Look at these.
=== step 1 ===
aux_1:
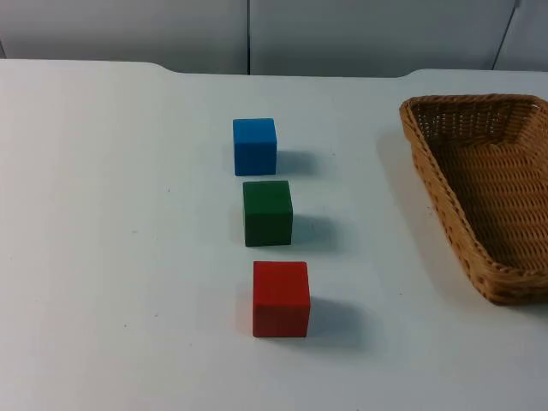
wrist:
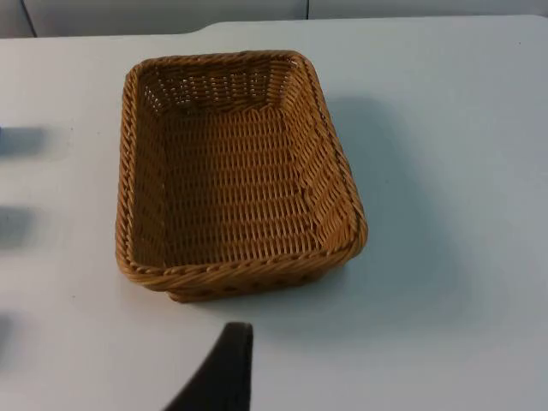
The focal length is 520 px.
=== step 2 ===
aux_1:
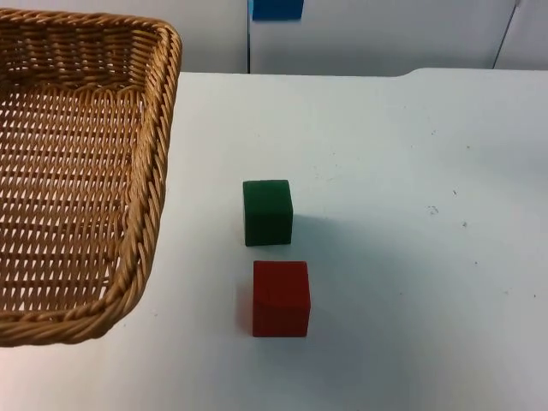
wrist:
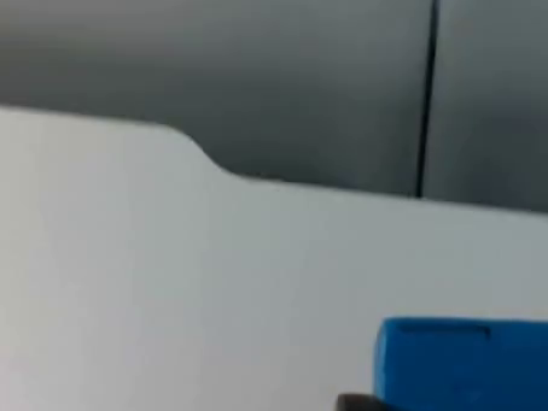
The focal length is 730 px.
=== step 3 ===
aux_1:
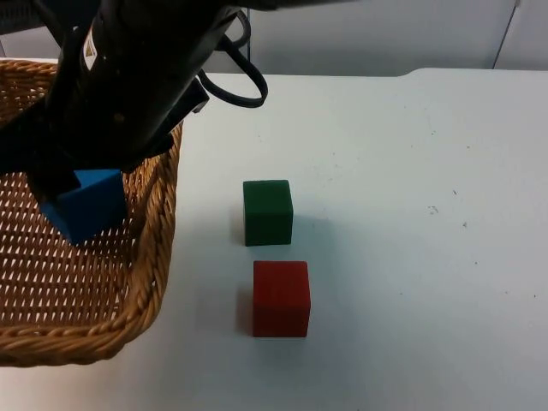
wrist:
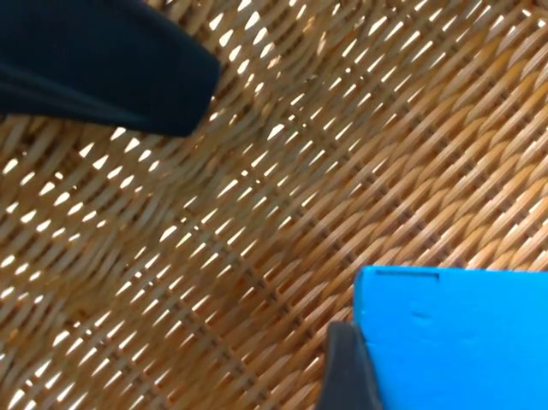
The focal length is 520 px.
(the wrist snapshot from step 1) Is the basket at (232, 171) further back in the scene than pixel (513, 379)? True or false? True
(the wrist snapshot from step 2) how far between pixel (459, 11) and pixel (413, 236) 12.0 centimetres
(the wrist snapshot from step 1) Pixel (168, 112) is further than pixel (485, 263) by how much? 12.4 centimetres
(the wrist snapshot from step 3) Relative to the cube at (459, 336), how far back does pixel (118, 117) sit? 2.4 centimetres
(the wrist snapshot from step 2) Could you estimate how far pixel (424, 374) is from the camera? 11.2 centimetres
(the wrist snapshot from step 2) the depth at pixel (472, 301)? 38.4 centimetres
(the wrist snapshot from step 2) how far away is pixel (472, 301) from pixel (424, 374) 28.5 centimetres
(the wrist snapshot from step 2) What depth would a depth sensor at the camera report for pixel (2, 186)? 45.5 centimetres
